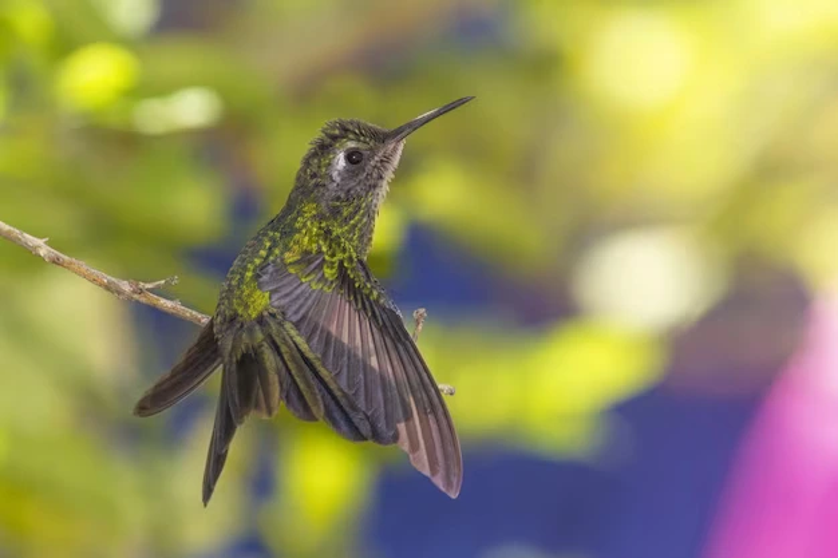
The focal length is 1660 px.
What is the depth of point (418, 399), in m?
0.292
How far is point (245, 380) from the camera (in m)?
0.302
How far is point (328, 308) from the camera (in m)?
0.306
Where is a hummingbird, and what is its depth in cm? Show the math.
Pixel: (319, 317)
Endpoints: (311, 418), (339, 121)
Apparent size = √((339 - 311)² + (418 - 121)²) = 298 px
Physical size ≈ 5.6 cm
Distance from the camera = focal length · physical size / apparent size = 1660 · 5.6 / 298 = 31.2 cm
